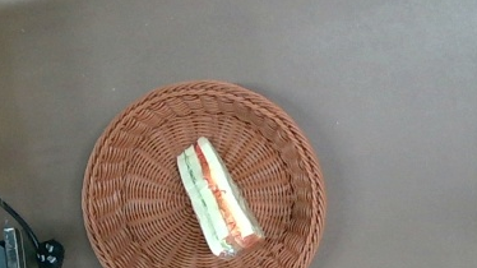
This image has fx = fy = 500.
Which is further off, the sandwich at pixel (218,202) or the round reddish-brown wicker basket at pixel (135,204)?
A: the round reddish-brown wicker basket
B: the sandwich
A: the round reddish-brown wicker basket
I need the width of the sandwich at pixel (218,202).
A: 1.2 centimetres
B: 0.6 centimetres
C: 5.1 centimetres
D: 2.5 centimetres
C: 5.1 centimetres
